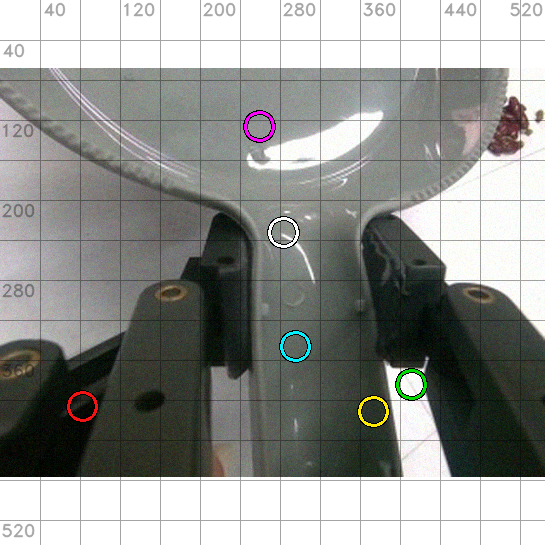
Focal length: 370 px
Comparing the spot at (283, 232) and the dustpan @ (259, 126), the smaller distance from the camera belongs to the spot at (283, 232).
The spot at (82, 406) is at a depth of 6.5 centimeters.
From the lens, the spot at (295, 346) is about 8.7 centimeters away.
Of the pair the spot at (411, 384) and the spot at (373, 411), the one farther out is the spot at (411, 384).
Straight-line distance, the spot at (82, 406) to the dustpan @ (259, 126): 9.7 centimeters.
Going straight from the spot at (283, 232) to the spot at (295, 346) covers 3.0 centimeters.
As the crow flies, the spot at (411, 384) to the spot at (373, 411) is 8.5 centimeters.
